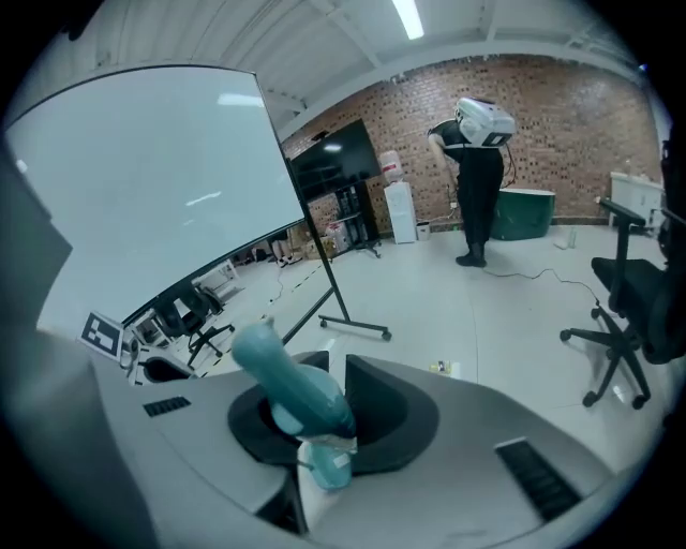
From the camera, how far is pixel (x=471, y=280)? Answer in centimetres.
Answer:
109.8 cm
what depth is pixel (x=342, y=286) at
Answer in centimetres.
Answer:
171.9 cm
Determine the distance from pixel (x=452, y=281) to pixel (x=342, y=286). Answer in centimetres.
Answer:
106.5 cm
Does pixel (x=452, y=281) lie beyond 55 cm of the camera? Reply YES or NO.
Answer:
YES
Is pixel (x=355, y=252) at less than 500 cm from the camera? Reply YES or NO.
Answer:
YES
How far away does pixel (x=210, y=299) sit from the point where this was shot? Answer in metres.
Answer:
2.026 m
